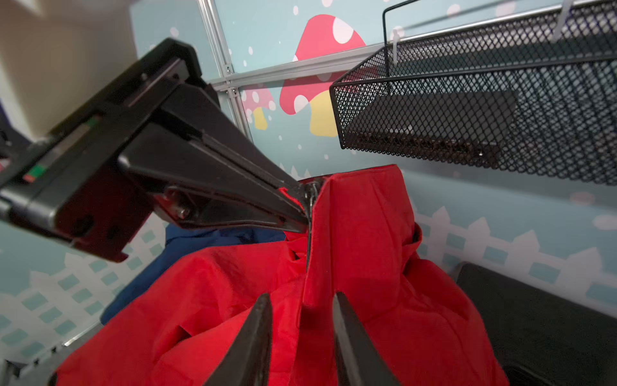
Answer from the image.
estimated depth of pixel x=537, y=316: 13 inches
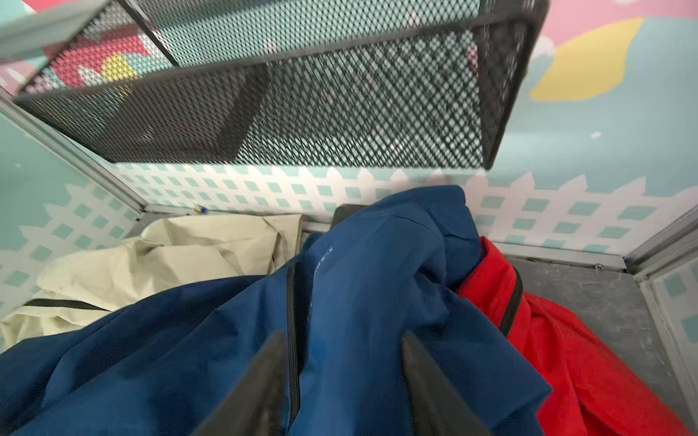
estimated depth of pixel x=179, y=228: 26 inches
